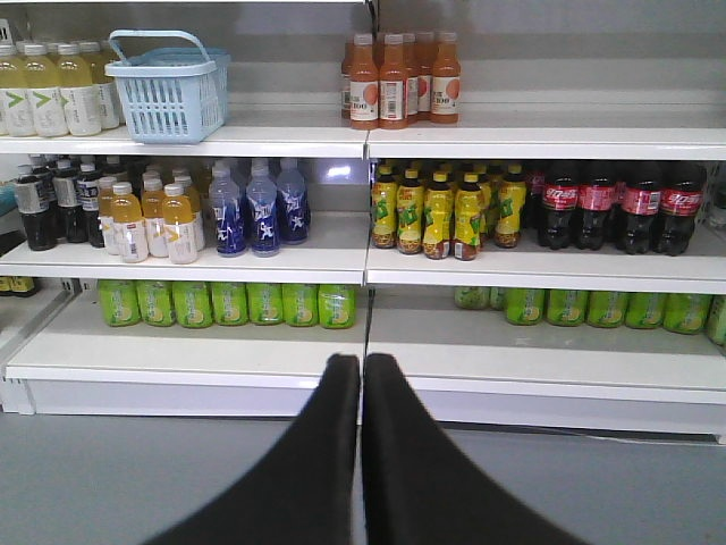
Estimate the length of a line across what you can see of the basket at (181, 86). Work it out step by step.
Real size ≈ 24.6 cm
Edges: (116, 86), (226, 86)
Apparent size = 226 − 116 = 110 px
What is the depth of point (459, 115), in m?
1.402
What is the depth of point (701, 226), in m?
1.505
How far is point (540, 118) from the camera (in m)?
1.347
